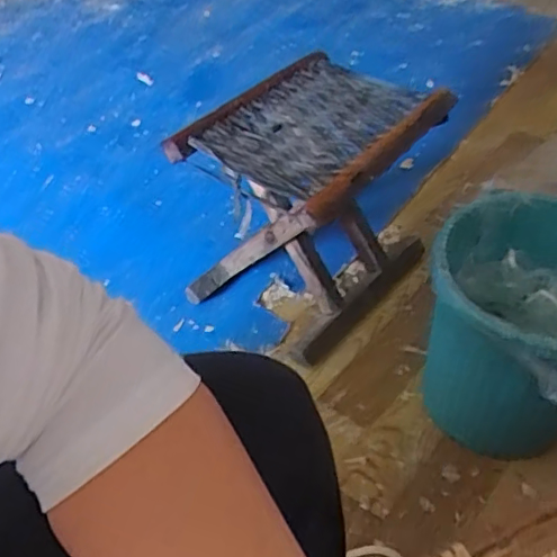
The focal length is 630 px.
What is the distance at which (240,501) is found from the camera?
25.6 centimetres

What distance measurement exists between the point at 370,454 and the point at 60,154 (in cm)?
108.8

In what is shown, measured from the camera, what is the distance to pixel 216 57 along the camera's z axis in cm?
182.2

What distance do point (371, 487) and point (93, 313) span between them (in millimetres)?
679

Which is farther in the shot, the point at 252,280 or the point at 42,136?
the point at 42,136

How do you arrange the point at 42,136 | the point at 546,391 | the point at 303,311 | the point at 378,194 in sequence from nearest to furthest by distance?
the point at 546,391 → the point at 303,311 → the point at 378,194 → the point at 42,136

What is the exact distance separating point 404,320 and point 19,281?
0.87 m

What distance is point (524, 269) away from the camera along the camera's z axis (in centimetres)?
76.8

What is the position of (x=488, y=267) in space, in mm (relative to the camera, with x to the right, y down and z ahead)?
(273, -15, 822)

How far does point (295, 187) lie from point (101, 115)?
0.92 meters

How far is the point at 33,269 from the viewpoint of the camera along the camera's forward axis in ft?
0.84

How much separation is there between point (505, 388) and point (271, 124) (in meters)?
0.49

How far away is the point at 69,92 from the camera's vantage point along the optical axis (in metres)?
1.57

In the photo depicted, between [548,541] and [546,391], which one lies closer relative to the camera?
[548,541]

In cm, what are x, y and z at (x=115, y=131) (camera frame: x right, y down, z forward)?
(-39.4, -35.5, 151.7)

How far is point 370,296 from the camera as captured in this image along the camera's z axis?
1009 mm

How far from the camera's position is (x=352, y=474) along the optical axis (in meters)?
0.86

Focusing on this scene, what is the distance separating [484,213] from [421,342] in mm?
254

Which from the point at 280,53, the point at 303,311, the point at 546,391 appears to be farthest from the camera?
the point at 280,53

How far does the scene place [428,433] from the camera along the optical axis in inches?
35.56

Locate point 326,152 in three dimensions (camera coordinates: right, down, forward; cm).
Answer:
(6.7, -17.5, 87.8)

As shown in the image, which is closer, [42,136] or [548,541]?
[548,541]

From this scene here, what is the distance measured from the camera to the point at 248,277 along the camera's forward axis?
1.10 meters
